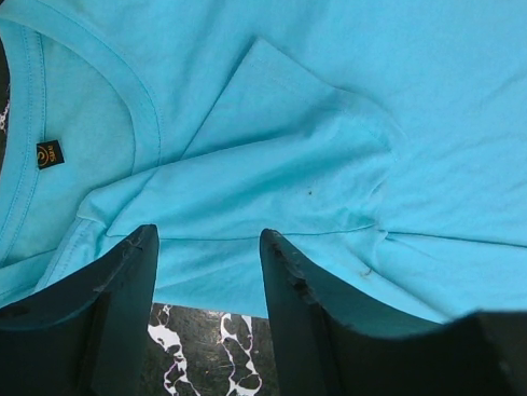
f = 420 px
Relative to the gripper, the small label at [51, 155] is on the left.
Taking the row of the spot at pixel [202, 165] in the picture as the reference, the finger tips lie below it.
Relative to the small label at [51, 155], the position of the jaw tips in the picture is lower.
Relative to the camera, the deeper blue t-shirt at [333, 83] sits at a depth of 0.296 metres.
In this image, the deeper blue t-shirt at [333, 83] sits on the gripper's right.
